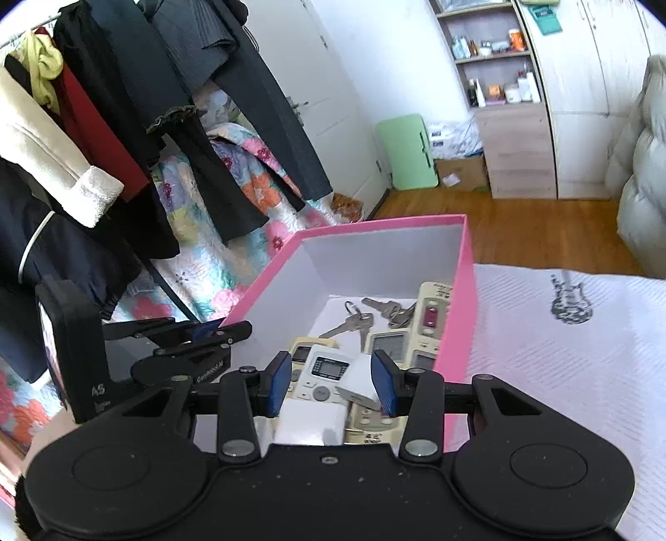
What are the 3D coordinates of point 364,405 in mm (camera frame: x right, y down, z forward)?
(31, 101, 257)

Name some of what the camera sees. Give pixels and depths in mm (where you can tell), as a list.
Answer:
- white charger cube (360, 385): 253 mm
- pink box (466, 291)
- white flat case (310, 423): 233 mm

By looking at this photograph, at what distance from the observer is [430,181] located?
2.200 metres

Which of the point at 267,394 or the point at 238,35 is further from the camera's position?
the point at 238,35

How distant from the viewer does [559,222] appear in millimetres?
1347

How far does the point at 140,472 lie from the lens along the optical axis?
4.3 centimetres

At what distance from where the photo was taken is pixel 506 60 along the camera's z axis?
121.7 cm

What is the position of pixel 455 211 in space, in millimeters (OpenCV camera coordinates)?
(812, -504, 1839)

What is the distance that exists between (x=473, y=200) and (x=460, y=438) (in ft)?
6.474

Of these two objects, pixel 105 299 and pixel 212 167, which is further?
pixel 212 167

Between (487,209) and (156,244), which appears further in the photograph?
(487,209)

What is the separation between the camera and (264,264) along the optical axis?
1.056 meters

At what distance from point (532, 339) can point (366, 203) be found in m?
2.031

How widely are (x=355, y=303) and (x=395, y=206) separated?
77.59 inches

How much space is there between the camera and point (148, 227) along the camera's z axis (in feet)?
1.997

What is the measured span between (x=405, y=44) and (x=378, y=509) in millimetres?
2297

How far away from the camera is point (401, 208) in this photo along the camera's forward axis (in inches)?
84.72

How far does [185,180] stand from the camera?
2.695ft
